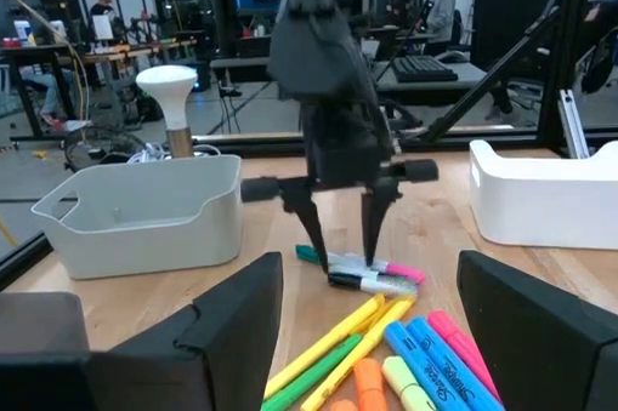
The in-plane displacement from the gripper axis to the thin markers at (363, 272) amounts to 2.0cm right and 14.1cm down.
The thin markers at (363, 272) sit 27.3cm from the gripper's fingertips.
